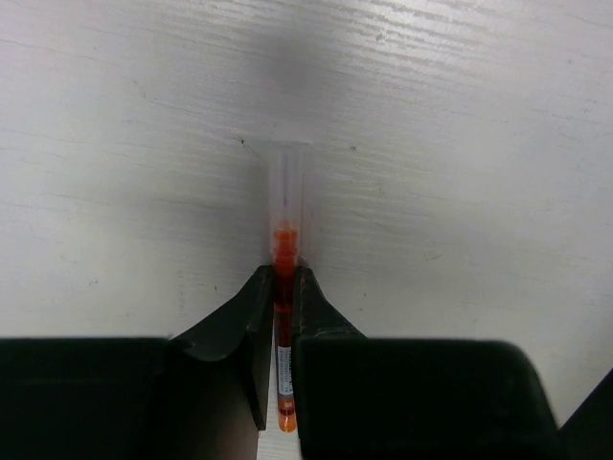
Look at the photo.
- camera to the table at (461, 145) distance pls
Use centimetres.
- 12.7 cm
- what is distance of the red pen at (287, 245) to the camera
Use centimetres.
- 14.2 cm
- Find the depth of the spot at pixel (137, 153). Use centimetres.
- 12.9 cm
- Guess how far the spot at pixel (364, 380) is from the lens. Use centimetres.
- 3.2 cm
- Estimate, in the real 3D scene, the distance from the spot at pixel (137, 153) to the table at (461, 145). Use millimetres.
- 111 mm
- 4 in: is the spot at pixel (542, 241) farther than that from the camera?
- yes
